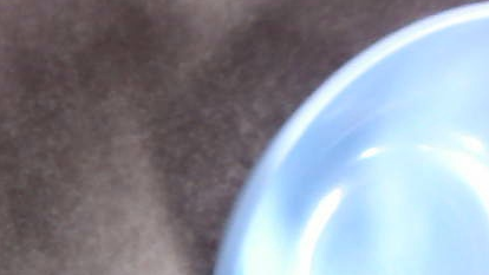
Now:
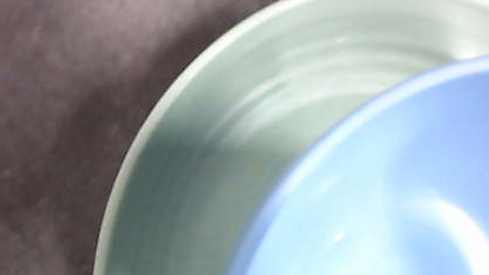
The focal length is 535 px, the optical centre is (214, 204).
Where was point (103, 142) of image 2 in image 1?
out of view
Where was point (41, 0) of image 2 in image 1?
out of view
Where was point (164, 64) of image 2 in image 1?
out of view
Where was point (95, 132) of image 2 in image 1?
out of view
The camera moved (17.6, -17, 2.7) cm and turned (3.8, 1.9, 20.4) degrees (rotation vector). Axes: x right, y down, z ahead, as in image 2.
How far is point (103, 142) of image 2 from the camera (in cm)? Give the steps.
Match in image 1: out of view, so can't triangulate
Depth by eye ≈ 17.1 cm
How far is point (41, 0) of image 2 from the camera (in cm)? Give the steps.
Match in image 1: out of view, so can't triangulate
Depth by eye ≈ 17.0 cm
